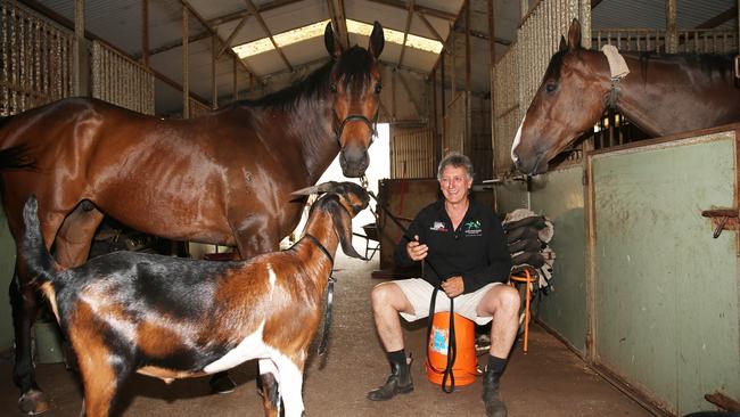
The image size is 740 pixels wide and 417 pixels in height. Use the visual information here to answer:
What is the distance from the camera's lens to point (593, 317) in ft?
10.4

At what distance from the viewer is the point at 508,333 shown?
8.96 feet

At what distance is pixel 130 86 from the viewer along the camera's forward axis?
556 centimetres

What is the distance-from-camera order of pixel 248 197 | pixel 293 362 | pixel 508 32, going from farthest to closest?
1. pixel 508 32
2. pixel 248 197
3. pixel 293 362

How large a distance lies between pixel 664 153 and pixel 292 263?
198 centimetres

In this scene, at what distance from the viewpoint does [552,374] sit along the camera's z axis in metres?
3.21

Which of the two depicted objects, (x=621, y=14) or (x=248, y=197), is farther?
(x=621, y=14)

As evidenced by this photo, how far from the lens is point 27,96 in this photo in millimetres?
4105

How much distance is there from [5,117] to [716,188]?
4.19 meters

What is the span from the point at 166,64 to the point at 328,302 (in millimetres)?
10014

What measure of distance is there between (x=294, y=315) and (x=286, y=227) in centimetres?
102

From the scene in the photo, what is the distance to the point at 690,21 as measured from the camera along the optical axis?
24.5ft

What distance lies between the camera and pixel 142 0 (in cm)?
677

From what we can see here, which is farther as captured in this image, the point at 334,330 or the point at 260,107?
the point at 334,330

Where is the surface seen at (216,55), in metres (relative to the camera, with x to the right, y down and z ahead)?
(-3.45, -3.45, 10.20)

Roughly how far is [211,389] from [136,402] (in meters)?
0.44

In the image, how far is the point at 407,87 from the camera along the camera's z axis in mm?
15484

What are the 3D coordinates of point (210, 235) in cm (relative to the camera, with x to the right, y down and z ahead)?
(-103, 17, 291)

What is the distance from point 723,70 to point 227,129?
10.3 ft

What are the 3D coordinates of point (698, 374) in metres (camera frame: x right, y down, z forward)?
(1.56, 0.79, 2.15)

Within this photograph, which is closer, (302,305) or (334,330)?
(302,305)

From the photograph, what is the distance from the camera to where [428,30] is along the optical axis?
1108cm

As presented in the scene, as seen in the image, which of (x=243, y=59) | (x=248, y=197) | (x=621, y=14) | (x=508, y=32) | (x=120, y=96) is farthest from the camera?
(x=243, y=59)
